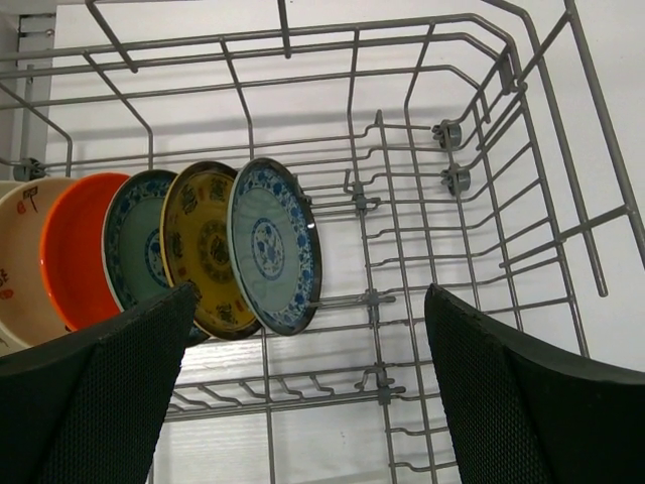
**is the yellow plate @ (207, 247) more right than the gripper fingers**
no

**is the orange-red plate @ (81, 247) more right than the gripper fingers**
no

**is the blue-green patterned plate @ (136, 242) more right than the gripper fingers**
no

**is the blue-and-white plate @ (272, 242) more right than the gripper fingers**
no

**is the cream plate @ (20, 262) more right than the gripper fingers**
no

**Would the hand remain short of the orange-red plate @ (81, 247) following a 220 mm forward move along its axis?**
no

